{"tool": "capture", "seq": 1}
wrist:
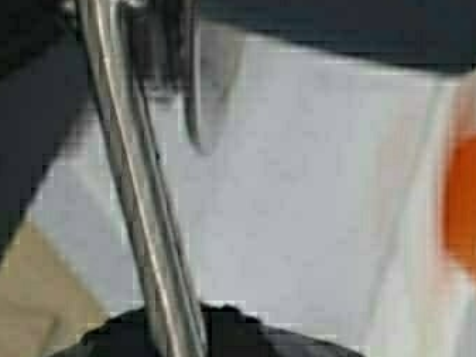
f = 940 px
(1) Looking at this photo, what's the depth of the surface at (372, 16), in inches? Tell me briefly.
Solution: Close to 10.0 in.
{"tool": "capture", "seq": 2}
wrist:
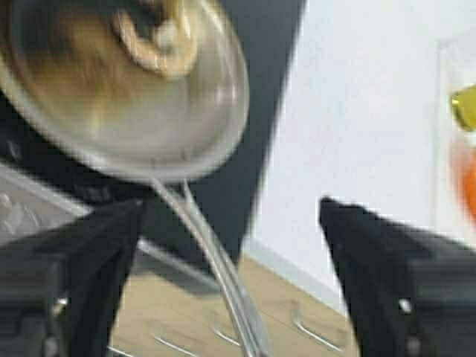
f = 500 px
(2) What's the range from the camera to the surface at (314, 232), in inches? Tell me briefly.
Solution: Roughly 20.8 in.
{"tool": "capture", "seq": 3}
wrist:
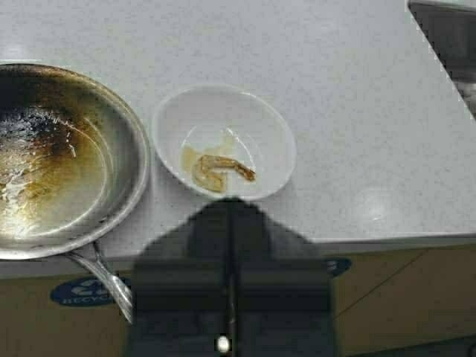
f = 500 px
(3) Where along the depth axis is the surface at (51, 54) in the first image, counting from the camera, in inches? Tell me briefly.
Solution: Somewhere near 11.4 in.
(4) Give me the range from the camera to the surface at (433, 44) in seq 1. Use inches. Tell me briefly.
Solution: Around 10.3 in.
